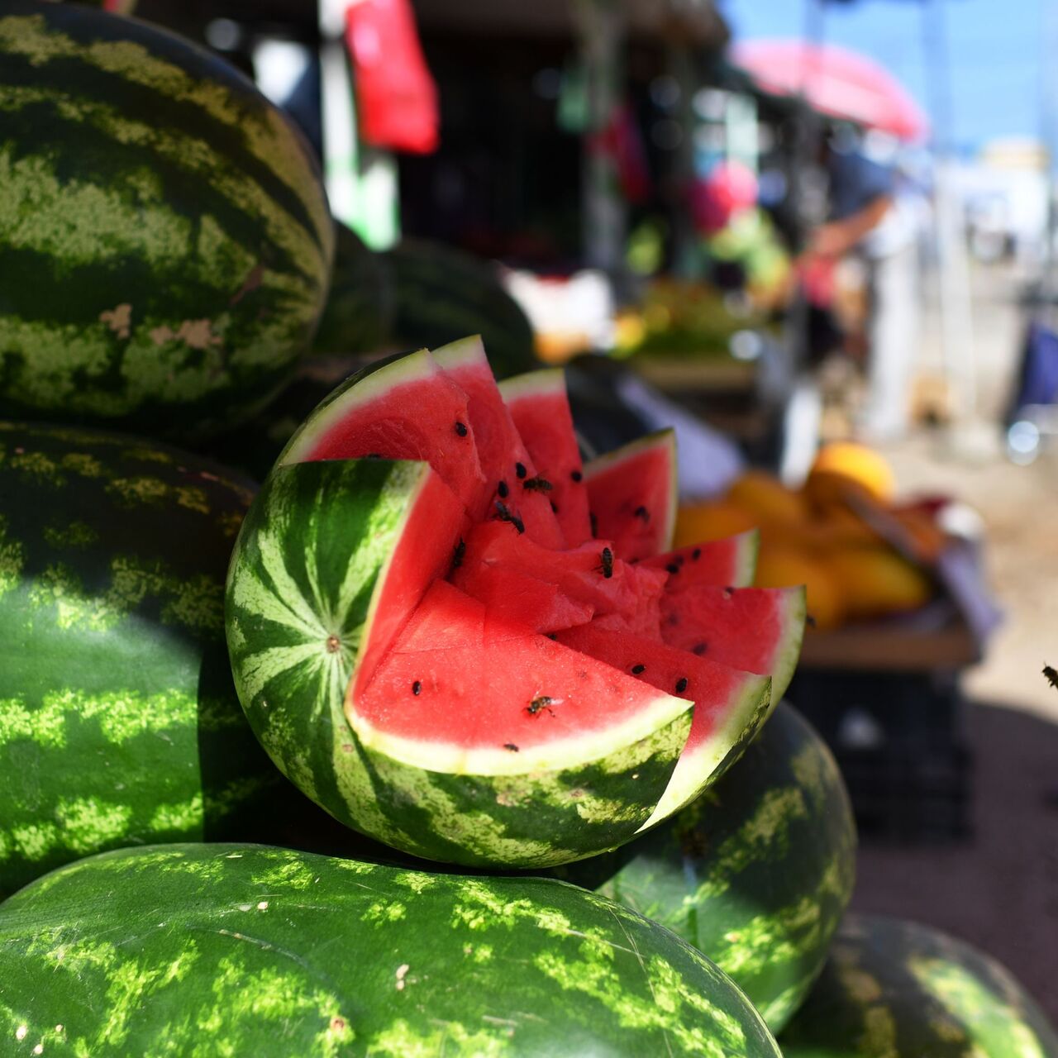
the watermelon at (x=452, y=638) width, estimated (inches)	9.0
